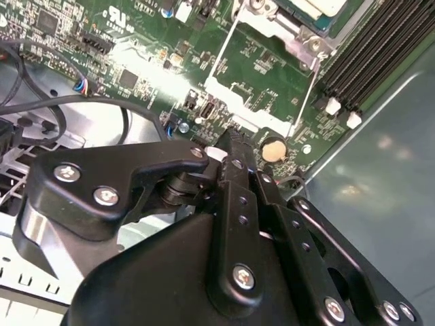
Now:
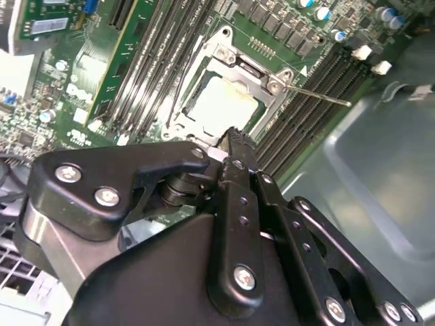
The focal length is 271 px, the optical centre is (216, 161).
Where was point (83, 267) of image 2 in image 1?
on the gripper
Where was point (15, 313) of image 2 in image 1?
hidden
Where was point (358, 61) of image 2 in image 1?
out of view
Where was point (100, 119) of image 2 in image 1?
out of view
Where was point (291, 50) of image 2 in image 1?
out of view
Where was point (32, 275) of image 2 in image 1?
hidden
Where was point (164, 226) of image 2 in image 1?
hidden
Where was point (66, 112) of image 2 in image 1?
out of view
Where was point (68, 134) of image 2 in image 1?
[104, 13]
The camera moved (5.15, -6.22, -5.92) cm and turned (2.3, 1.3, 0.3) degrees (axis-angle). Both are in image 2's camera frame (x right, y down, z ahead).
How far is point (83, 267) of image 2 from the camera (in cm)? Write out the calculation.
Same point in image 1: it moves with the camera, so can't triangulate
Depth ≈ 6.1 cm
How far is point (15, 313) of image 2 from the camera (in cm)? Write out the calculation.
Same point in image 1: hidden, so can't triangulate
Depth ≈ 22.6 cm
